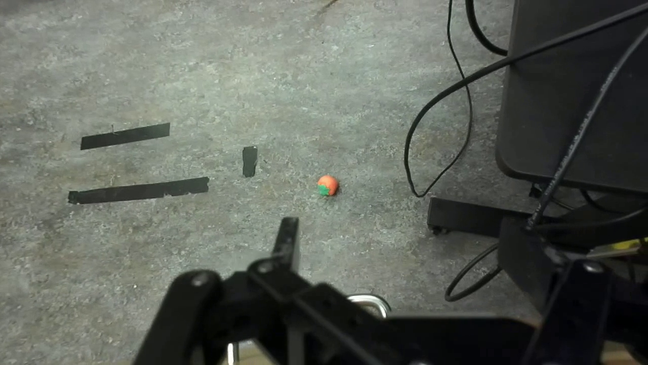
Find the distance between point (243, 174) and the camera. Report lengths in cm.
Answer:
108.4 cm
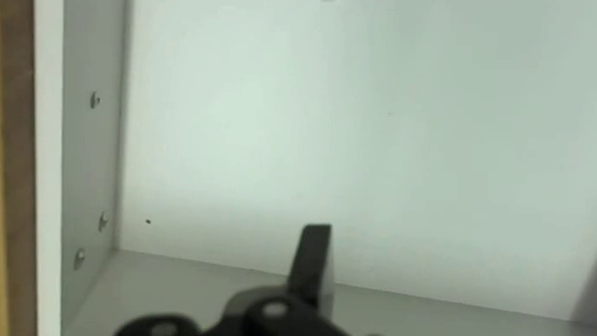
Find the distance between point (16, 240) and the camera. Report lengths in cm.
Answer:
33.5 cm
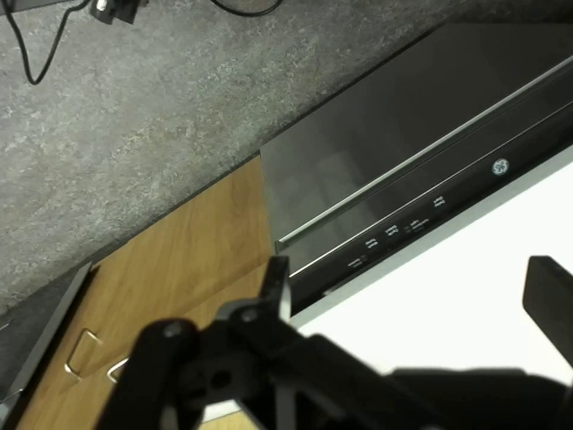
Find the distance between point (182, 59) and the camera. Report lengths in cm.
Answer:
116.9 cm
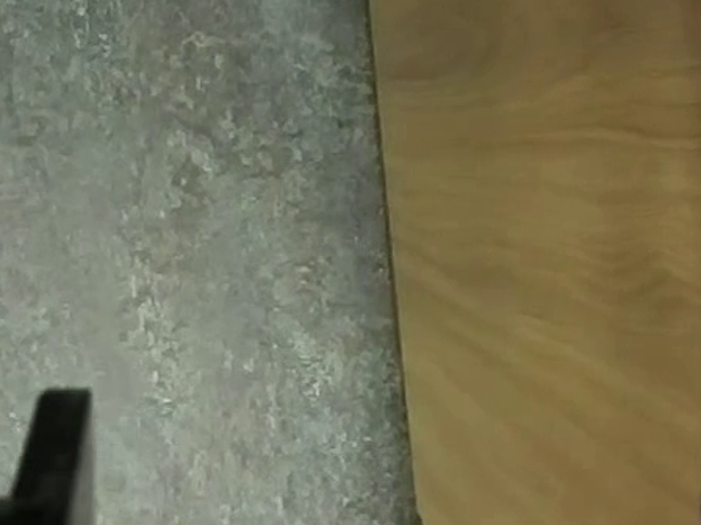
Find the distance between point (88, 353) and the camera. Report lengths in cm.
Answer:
98.6 cm
